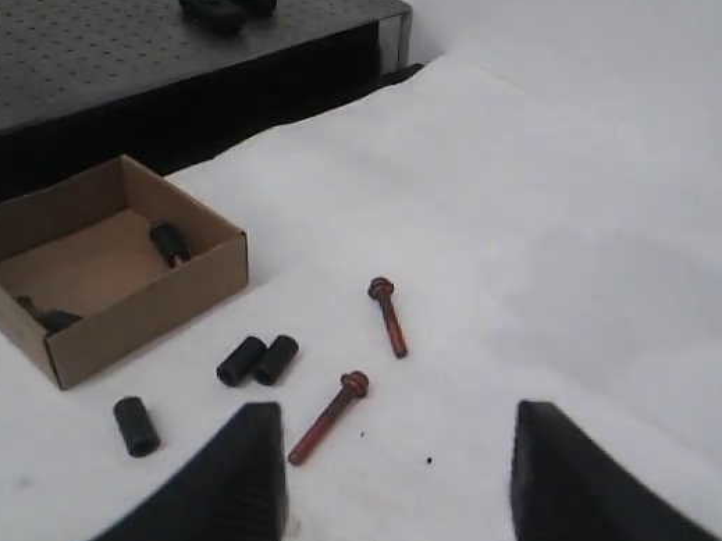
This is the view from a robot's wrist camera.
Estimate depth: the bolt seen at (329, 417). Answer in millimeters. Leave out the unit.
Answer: 418
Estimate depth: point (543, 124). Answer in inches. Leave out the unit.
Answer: 29.8
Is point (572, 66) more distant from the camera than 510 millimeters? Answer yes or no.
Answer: yes
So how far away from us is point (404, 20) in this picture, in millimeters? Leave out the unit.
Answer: 879
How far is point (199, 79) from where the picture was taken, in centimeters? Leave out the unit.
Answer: 67.6
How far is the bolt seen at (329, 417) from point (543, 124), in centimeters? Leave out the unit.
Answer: 47.8
